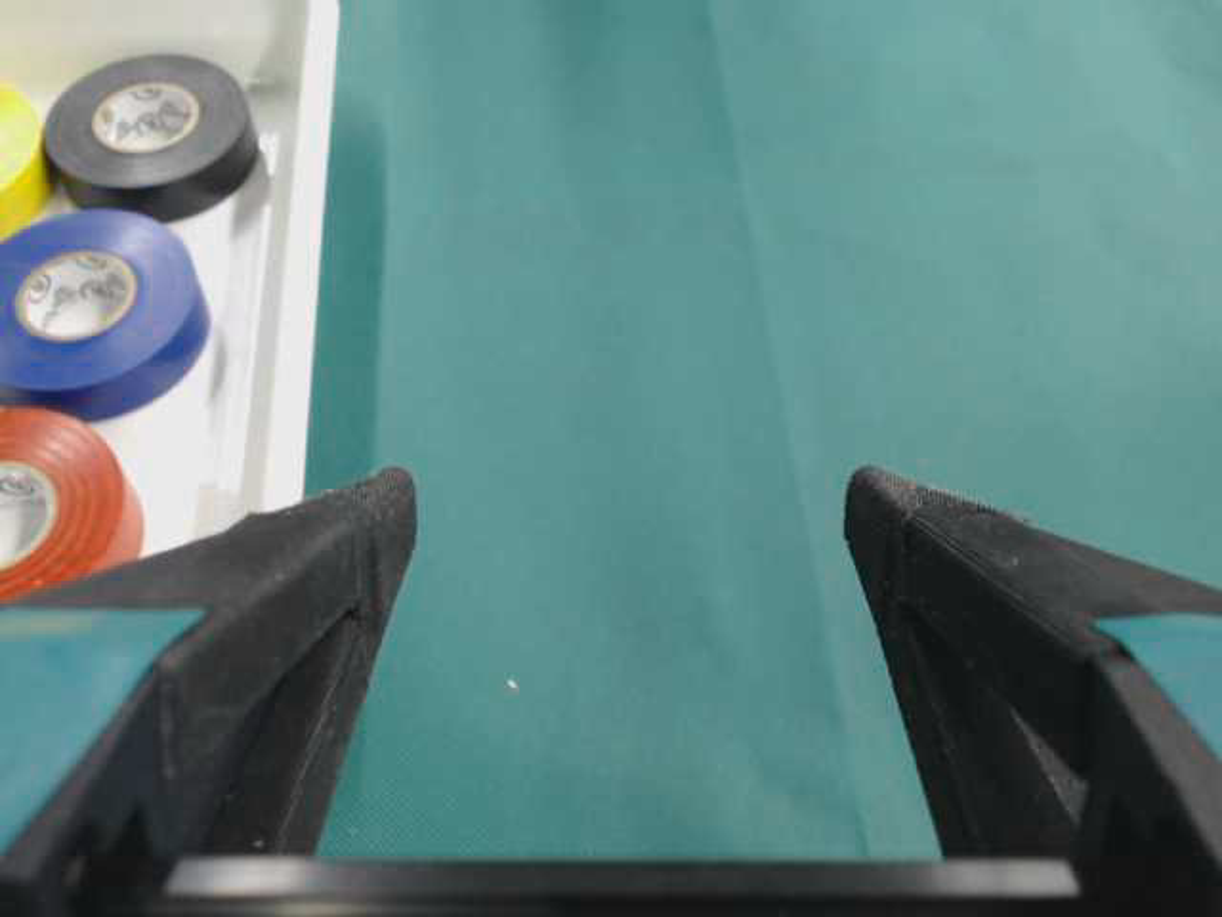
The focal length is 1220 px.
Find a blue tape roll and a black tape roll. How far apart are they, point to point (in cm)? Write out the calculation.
Blue tape roll: at (104, 310), depth ≈ 39.9 cm
Black tape roll: at (155, 138), depth ≈ 42.7 cm
Gap in the image plane ≈ 6.4 cm
Depth gap = 42.7 - 39.9 = 2.8 cm
Distance = sqrt(gap in the image plane^2 + depth gap^2) = sqrt(6.4^2 + 2.8^2) = 7.0 cm
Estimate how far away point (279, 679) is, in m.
0.127
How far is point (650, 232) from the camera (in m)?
0.432
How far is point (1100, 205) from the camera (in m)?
0.442
